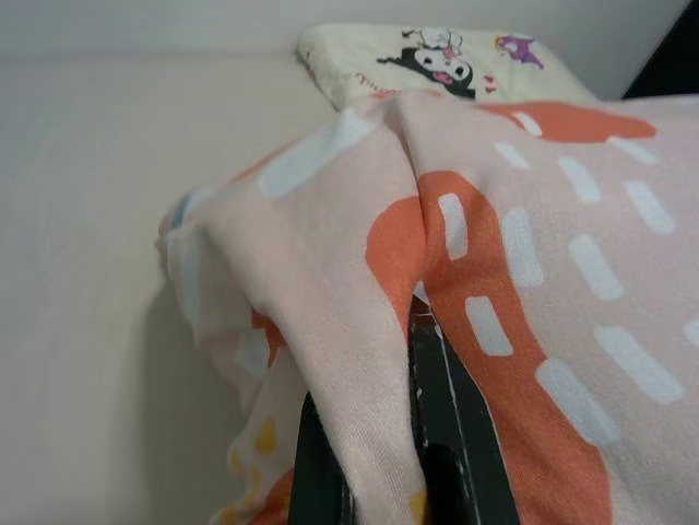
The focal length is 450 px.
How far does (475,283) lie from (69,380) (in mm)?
423

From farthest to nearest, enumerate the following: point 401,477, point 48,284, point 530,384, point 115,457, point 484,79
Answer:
point 484,79, point 48,284, point 115,457, point 530,384, point 401,477

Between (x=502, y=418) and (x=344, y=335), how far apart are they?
0.04 metres

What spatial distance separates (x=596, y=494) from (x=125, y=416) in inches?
15.81

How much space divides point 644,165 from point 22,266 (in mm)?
554

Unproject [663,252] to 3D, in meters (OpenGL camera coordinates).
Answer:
(0.080, 0.002, -0.113)

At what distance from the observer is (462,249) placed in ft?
0.35

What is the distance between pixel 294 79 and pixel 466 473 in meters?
0.85

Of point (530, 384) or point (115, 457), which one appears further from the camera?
point (115, 457)

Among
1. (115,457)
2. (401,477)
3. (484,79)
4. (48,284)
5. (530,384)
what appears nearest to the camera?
(401,477)

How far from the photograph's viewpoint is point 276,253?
0.10 metres

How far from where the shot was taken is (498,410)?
0.09 meters

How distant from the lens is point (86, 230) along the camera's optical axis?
0.51 meters

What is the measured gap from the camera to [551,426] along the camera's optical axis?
0.277 ft

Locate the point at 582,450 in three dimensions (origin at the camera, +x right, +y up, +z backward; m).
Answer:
(0.043, -0.035, -0.082)

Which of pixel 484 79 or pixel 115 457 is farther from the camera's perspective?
pixel 484 79

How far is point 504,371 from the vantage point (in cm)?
9.0

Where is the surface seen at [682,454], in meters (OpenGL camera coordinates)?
(0.063, -0.037, -0.084)

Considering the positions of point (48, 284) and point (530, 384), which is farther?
point (48, 284)

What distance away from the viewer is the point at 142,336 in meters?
0.43

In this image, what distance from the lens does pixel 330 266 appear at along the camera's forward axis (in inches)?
3.62

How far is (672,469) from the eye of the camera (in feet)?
0.27

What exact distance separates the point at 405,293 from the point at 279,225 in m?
0.03
